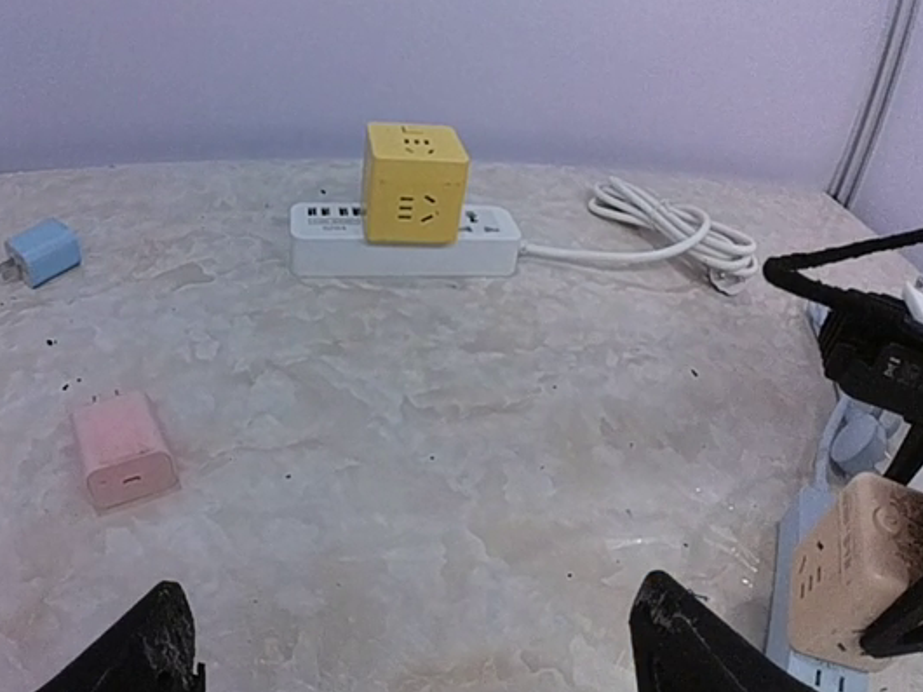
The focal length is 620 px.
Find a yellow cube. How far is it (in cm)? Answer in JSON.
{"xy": [415, 162], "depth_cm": 35.8}
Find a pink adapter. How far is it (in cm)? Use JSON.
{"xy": [126, 455], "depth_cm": 24.0}
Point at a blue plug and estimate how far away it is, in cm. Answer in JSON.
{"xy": [44, 250], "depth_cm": 36.3}
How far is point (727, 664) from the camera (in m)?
0.06
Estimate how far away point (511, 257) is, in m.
0.42
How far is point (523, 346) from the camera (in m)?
0.37
